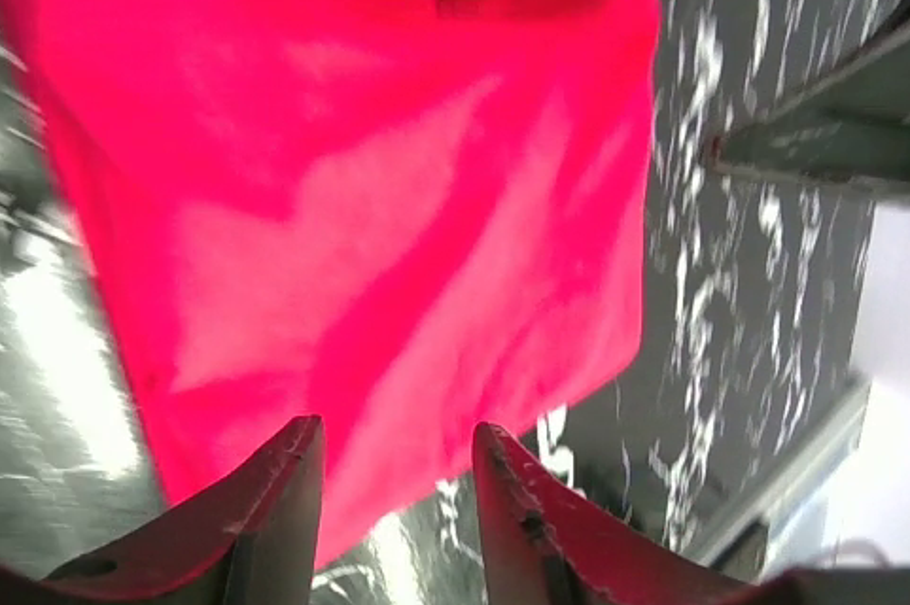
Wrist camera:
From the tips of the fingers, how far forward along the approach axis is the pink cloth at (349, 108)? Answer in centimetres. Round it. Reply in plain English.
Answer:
The axial distance from the jaws to the pink cloth at (349, 108) is 13 centimetres.
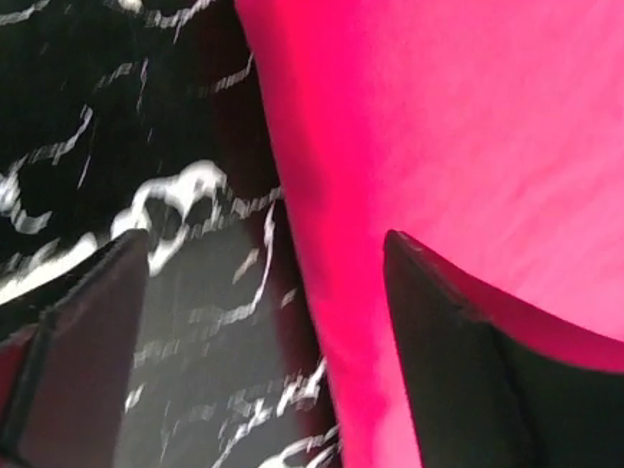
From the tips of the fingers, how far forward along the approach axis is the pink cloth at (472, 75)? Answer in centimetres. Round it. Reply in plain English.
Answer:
The axial distance from the jaws to the pink cloth at (472, 75) is 5 centimetres.
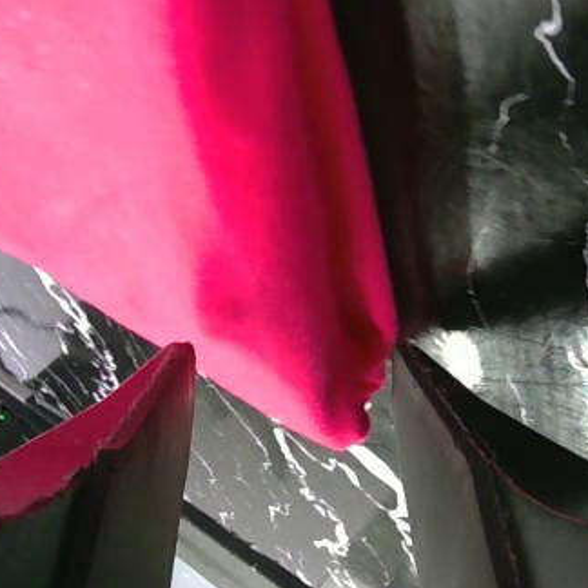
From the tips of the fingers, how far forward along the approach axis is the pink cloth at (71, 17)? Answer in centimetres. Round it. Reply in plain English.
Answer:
The axial distance from the jaws to the pink cloth at (71, 17) is 4 centimetres.
